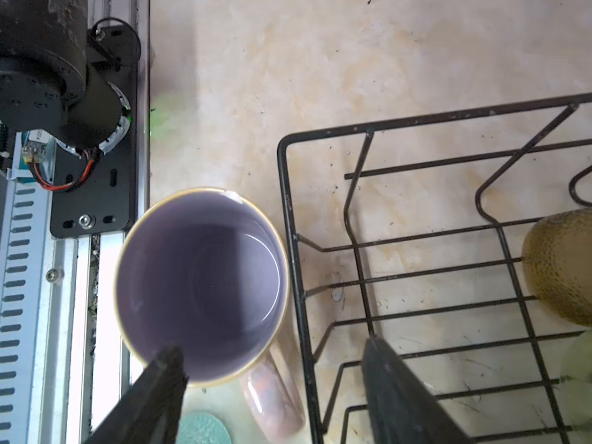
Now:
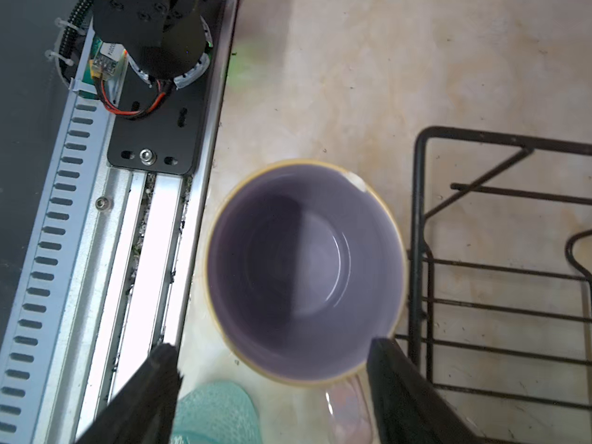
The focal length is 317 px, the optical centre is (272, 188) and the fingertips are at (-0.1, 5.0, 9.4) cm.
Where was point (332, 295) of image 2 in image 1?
[276, 301]
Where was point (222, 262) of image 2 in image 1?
[161, 300]
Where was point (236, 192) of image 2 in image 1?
[136, 233]
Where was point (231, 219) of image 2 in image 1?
[150, 257]
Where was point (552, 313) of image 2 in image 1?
[477, 263]
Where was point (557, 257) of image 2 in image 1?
[471, 212]
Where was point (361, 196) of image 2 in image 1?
[242, 207]
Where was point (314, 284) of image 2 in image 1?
[259, 297]
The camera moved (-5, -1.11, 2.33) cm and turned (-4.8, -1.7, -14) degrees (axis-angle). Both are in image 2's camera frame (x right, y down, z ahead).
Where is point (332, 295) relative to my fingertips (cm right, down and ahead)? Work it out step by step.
In image 1: (276, 301)
Lens distortion: small
Without the rotation = (276, 301) rotated by (4.8, 1.7, 14) degrees = (262, 271)
Parallax in x = 262 − 332 = -70 px
Pixels from centre = 262 − 272 = -10 px
Depth = (focal length × move right − pixels from centre × move ahead) ÷ parallax = (317 × (-5) − (-10) × 2.33) ÷ (-70) = (-1585 − (-23.3)) ÷ (-70) = -1561.7 ÷ (-70) = 22.3 cm
Right of the camera ≈ 4.2 cm
Down from the camera ≈ 7.0 cm
Offset = (right, down, depth) − fingertips = (4.2, 7.0, 22.3) − (-0.1, 5.0, 9.4) = (4.3, 2.0, 12.9) cm
Would closing now pinch that exact spot? no
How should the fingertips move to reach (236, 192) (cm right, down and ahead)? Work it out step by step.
In image 1: (136, 233)
Lens distortion: small
Without the rotation = (136, 233) rotated by (4.8, 1.7, 14) degrees = (144, 174)
Parallax in x = 144 − 236 = -92 px
Pixels from centre = 144 − 272 = -128 px
Depth = (focal length × move right − pixels from centre × move ahead) ÷ parallax = (317 × (-5) − (-128) × 2.33) ÷ (-92) = (-1585 − (-298.24)) ÷ (-92) = -1286.76 ÷ (-92) = 14.0 cm
Right of the camera = (x − centre x) × depth ÷ focal length = (236 − 272) × 14.0 ÷ 317 = -1.6 cm
Down from the camera = (y − centre y) × depth ÷ focal length = (192 − 188) × 14.0 ÷ 317 = 0.2 cm
Offset = (right, down, depth) − fingertips = (-1.6, 0.2, 14.0) − (-0.1, 5.0, 9.4) = (-1.5, -4.8, 4.6) cm
Would closing now pinch that exact spot? no
